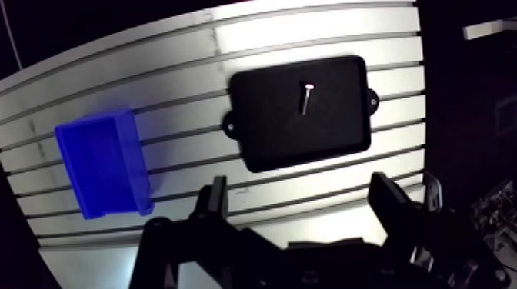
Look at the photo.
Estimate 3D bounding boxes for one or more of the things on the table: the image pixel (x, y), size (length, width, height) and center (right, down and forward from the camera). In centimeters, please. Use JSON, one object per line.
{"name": "blue plastic bin", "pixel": [101, 154], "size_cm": [16.5, 11.1, 7.6], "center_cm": [-22.2, 3.0, 39.8]}

